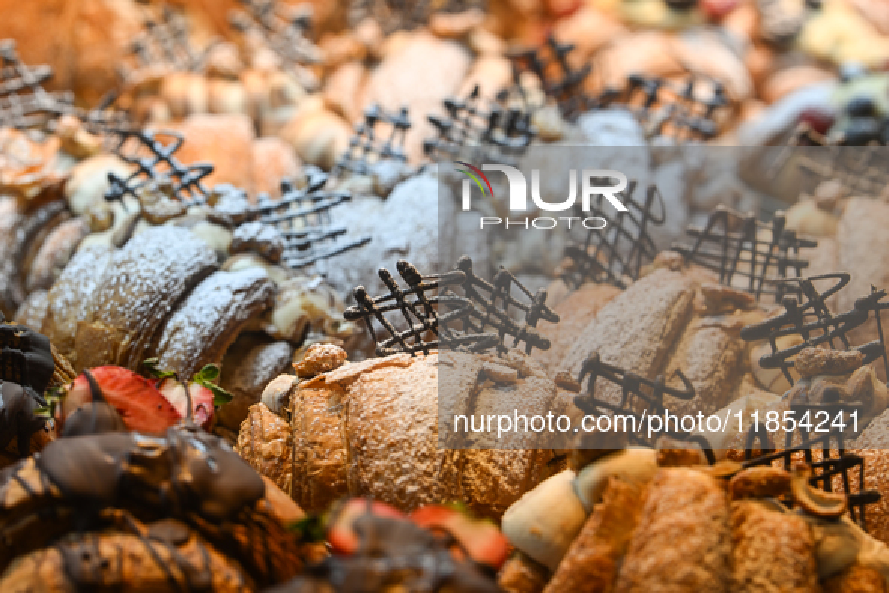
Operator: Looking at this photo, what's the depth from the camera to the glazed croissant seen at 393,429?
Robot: 351mm.
